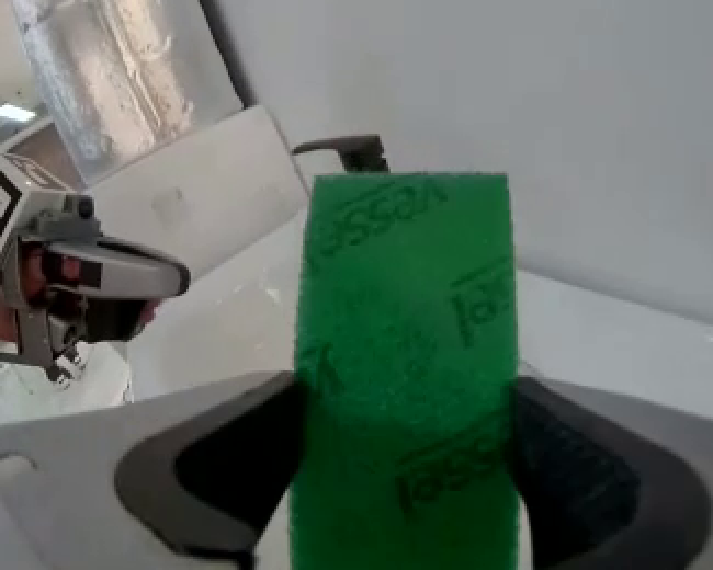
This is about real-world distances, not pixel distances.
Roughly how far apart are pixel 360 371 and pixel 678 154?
0.237 metres

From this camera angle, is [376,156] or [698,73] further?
[376,156]

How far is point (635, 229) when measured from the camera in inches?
7.96

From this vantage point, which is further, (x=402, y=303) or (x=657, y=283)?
(x=657, y=283)

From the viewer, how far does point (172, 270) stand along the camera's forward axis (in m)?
0.243

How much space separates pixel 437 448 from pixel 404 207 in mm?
73

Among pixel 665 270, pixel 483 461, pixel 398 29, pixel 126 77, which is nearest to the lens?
pixel 483 461

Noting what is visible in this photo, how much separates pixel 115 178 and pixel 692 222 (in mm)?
785

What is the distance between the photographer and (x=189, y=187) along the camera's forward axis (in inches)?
23.33

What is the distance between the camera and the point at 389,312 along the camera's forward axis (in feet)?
0.338

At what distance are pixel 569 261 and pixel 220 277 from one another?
1.774ft

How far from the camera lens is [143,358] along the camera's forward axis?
47.7cm

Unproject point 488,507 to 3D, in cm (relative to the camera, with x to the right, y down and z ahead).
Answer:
(3.4, 6.4, 8.4)

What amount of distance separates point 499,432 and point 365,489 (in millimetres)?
40

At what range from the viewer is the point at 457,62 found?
245mm

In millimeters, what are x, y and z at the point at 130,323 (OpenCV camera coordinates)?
(-201, 41, 279)

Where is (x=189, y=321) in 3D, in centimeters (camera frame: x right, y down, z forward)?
(-26.6, 6.4, 52.4)

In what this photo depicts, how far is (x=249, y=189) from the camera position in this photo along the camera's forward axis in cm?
64.5

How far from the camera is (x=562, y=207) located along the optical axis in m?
0.249

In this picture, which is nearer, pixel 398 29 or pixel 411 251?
pixel 411 251

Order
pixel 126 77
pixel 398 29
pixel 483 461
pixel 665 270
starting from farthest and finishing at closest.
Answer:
pixel 126 77, pixel 398 29, pixel 665 270, pixel 483 461

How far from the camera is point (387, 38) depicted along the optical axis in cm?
28.9

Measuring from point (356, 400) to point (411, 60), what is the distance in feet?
1.069
